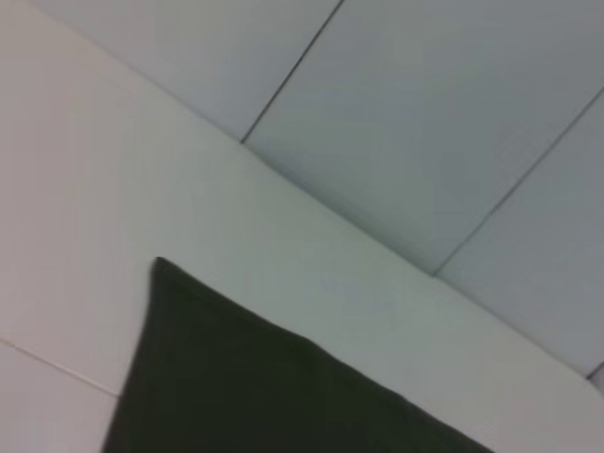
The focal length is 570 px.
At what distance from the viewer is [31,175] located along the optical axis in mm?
413

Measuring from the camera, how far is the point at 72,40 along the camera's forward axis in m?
0.730

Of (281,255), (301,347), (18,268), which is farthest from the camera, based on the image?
(281,255)

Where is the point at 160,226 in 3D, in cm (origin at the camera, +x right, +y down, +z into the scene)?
(-11.1, -0.3, 47.3)

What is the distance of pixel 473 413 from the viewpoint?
1.872 ft

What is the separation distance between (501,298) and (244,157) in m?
0.488

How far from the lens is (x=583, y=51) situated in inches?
31.60

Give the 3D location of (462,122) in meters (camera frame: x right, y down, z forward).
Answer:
(0.242, -0.156, 0.836)

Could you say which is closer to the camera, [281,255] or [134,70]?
[281,255]

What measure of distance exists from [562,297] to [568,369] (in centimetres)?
13.9

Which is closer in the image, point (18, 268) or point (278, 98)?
point (18, 268)

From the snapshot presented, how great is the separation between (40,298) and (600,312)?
0.928m

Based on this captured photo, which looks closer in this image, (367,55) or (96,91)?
(96,91)

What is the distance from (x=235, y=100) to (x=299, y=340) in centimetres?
45.5

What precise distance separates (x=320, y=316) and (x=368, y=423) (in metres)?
0.123

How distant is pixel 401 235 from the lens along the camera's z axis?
90.4 cm

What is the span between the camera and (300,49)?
78.9cm

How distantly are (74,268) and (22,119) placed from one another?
184 mm

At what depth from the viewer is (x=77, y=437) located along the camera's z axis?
0.260 m

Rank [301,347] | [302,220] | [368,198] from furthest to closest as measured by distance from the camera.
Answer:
[368,198], [302,220], [301,347]

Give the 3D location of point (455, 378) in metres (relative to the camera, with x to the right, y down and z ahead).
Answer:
(0.170, 0.159, 0.616)

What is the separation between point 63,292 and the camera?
333 mm

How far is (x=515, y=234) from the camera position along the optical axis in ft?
2.990
